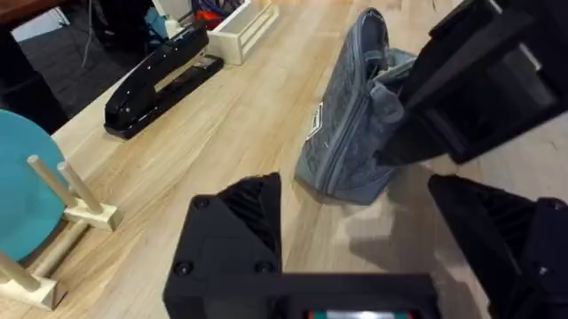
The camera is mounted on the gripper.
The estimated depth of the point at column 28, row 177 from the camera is 24.1 centimeters.
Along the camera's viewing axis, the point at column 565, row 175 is 30.1 centimeters out.
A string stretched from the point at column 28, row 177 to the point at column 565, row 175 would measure 45.8 centimeters.
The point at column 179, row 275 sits 12.6 centimeters from the camera.
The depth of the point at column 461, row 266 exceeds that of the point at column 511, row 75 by 12.3 centimeters.
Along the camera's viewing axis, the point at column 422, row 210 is 27.9 centimeters out.
